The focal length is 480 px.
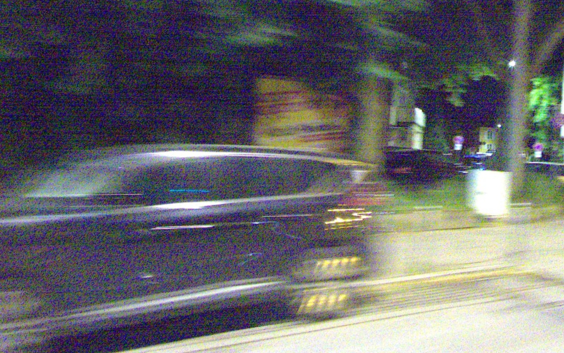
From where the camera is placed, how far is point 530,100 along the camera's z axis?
32.9 metres

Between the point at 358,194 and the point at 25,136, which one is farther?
the point at 25,136

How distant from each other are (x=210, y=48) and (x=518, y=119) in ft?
32.8

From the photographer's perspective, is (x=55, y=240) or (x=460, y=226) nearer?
(x=55, y=240)

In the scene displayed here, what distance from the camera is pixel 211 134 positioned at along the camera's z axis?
9200mm

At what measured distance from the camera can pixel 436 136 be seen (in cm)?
4168

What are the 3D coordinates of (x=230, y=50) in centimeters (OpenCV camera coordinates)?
(-81, -195, 787)

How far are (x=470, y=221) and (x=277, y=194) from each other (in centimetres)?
750

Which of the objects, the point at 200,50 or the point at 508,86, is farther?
the point at 508,86

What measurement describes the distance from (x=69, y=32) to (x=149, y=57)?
1524mm

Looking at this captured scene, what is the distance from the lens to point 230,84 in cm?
984

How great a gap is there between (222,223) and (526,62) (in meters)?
13.1

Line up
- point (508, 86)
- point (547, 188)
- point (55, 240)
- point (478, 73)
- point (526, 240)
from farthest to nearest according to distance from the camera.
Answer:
1. point (478, 73)
2. point (547, 188)
3. point (508, 86)
4. point (526, 240)
5. point (55, 240)

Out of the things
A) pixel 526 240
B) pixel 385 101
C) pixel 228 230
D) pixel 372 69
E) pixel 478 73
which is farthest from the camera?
pixel 385 101

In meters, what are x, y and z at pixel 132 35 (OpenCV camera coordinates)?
(-2.50, -2.29, 8.51)

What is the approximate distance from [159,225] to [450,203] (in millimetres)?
8284

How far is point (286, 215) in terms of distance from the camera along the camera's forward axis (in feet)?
14.8

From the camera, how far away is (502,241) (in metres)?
8.68

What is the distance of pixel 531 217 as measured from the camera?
37.6 ft

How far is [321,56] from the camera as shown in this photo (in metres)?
10.2

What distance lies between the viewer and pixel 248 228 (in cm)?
450

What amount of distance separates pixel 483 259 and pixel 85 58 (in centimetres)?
732

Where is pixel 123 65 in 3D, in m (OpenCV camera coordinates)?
(-2.92, -2.00, 9.44)
